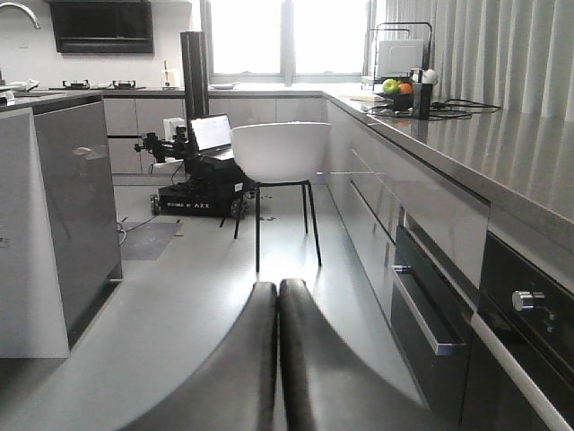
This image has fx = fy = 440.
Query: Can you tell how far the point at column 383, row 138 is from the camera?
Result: 1.650 metres
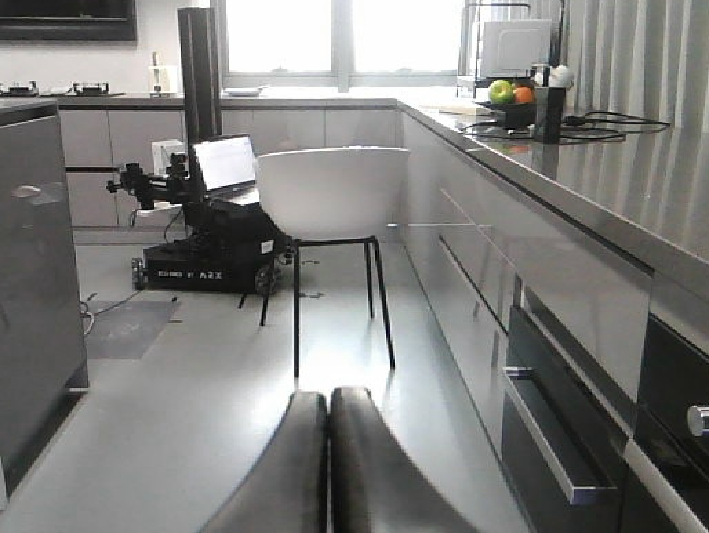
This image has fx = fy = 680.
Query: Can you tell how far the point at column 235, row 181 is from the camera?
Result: 3.157 metres
